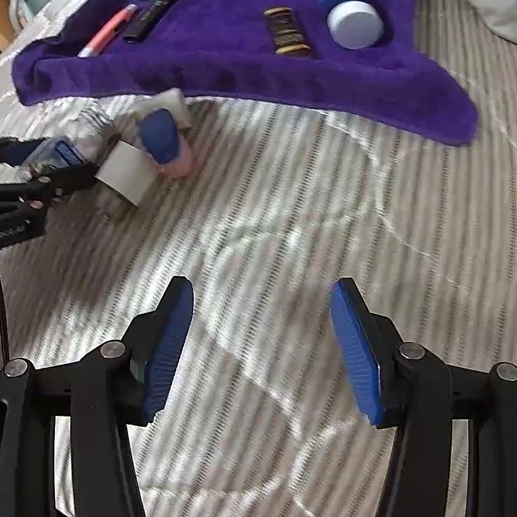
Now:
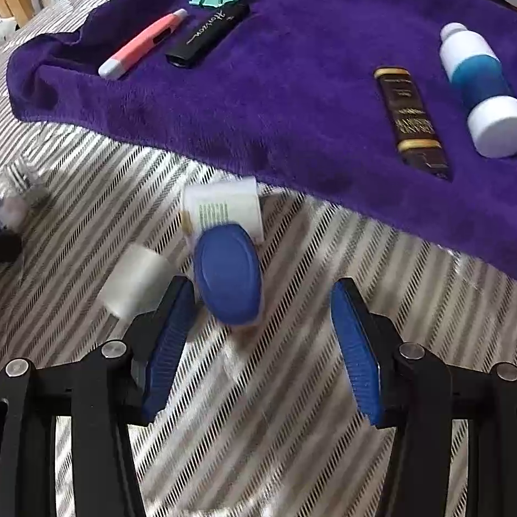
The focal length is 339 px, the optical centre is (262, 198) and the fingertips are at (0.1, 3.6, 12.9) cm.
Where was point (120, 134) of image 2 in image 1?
[98, 92]
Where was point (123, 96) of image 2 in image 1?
[96, 64]
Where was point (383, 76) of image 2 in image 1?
[270, 14]
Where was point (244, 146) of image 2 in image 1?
[170, 73]
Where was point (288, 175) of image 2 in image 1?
[202, 86]
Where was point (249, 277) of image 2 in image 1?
[169, 134]
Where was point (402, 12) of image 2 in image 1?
out of view
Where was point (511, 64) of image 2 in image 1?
out of view
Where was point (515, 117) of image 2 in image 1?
[359, 12]
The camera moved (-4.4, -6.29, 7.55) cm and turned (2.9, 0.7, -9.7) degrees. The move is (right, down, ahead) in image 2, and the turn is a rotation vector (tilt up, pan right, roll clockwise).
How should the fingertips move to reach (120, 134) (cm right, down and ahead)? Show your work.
Match in image 1: (98, 92)
Lens distortion: too large to triangulate
Estimated depth ~ 18.2 cm
Right of the camera ~ -8.3 cm
Down from the camera ~ -3.7 cm
Offset = (right, down, depth) - fingertips = (-8.3, -3.7, 18.2) - (0.1, 3.6, 12.9) = (-8.4, -7.3, 5.3) cm
Between the fingers? no
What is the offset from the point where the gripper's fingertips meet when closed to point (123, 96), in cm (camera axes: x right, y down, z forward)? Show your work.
Match in image 1: (96, 64)
Lens distortion: too large to triangulate
Estimated depth ~ 15.9 cm
Right of the camera ~ -7.2 cm
Down from the camera ~ -5.3 cm
Offset = (right, down, depth) - fingertips = (-7.2, -5.3, 15.9) - (0.1, 3.6, 12.9) = (-7.3, -8.9, 3.0) cm
Between the fingers? no
